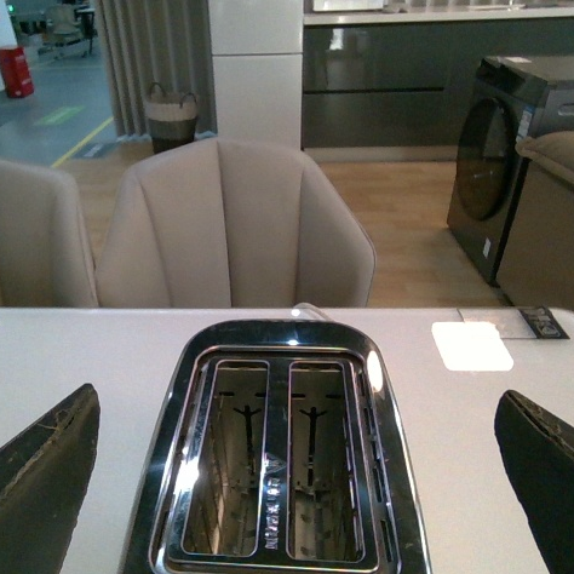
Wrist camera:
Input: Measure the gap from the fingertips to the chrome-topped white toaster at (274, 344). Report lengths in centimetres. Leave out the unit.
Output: 25.0
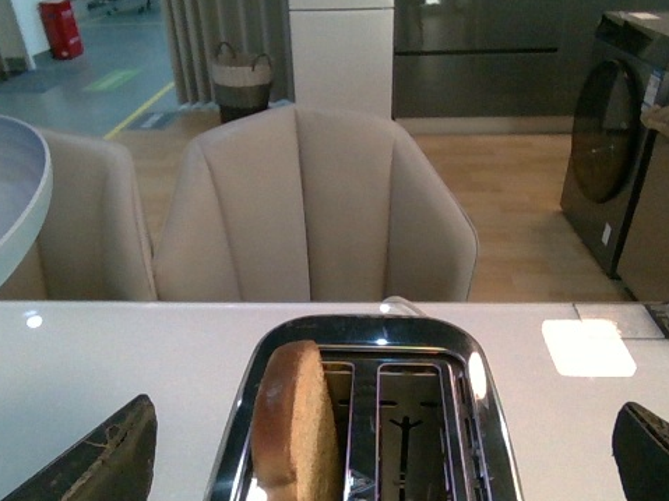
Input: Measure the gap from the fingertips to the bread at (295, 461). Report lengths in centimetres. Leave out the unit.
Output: 15.3
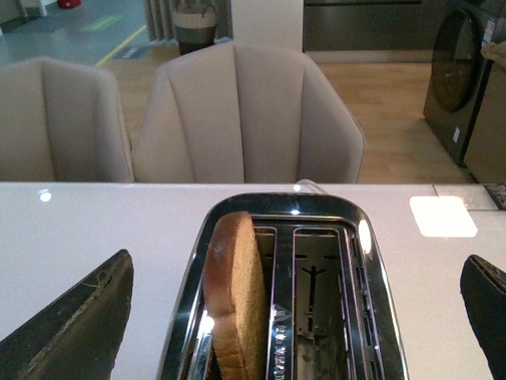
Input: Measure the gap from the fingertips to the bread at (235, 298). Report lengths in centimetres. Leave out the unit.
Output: 15.5
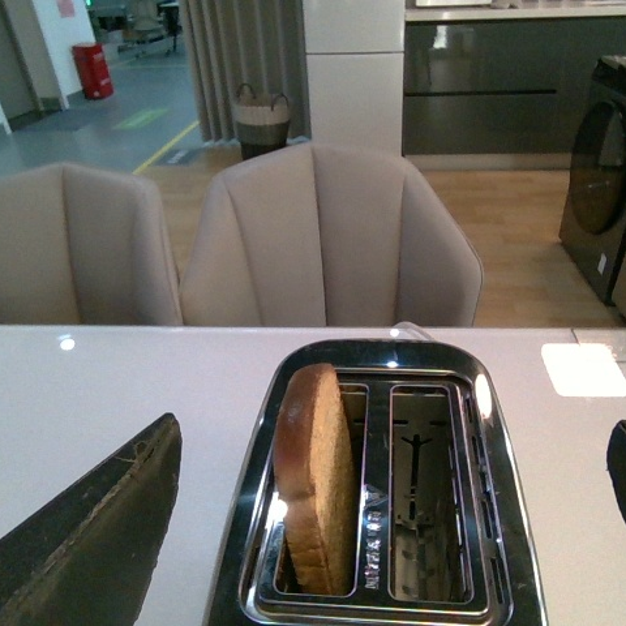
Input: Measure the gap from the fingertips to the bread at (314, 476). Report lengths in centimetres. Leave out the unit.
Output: 15.4
